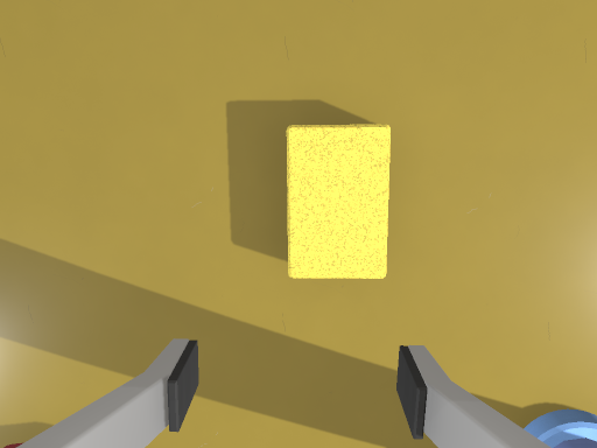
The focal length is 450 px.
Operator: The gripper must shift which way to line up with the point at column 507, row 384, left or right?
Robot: Right.
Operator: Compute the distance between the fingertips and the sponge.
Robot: 200mm.
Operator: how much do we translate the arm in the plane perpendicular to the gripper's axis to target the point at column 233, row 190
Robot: 54mm to the left and 14mm up.
